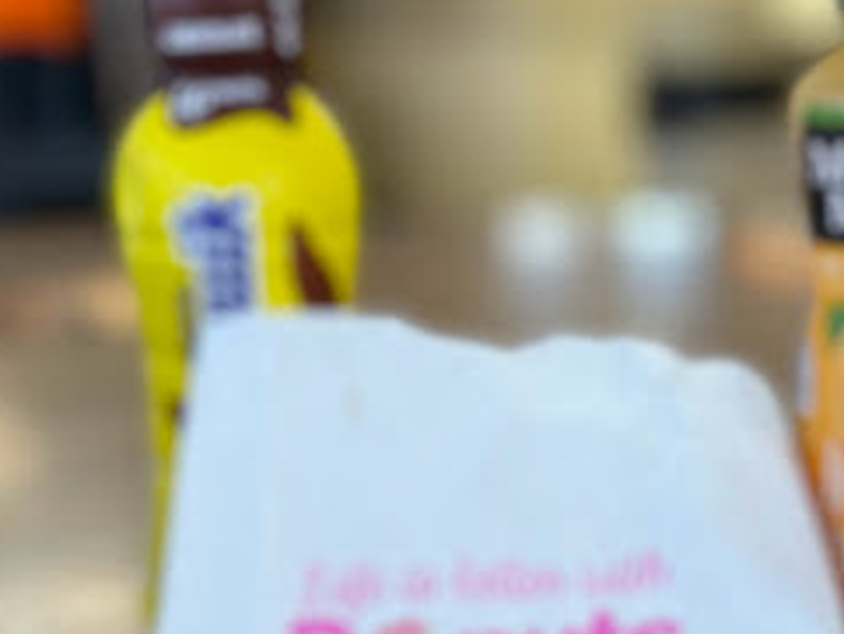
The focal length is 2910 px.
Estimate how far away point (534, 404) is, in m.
0.670
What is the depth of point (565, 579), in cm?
65.6
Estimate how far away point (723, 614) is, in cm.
64.5
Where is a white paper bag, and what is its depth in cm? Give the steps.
Position in the image: (502, 530)
Endpoints: (180, 467), (838, 593)
Size in pixels = sqrt((838 - 180)**2 + (593 - 467)**2) = 670 px
Actual size ~ 15.2 cm
Depth = focal length * actual size / size in pixels = 2910 * 15.2 / 670 = 66.0 cm
